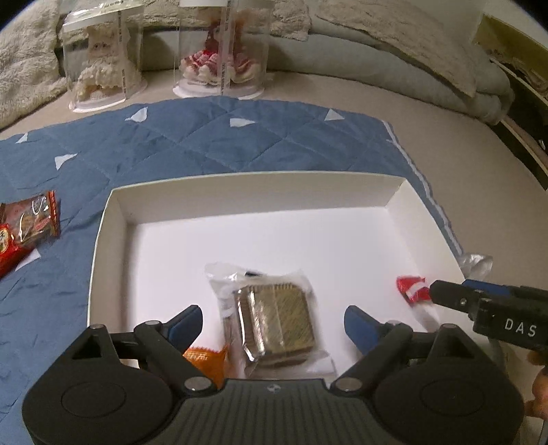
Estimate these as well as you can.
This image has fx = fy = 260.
the orange wrapper at (206, 359) vs the blue quilt at (212, 144) farther	the blue quilt
farther from viewpoint the point at (443, 227) vs the white box at (113, 219)	the point at (443, 227)
nearer of the point at (396, 115) and the point at (288, 432)	the point at (288, 432)
the point at (417, 57) z-depth	558 mm
measured depth of the point at (97, 101)	363 mm
estimated depth of the point at (205, 351)	157 mm
estimated 3D distance, the orange wrapper at (206, 359) to the white box at (113, 219)	142 mm
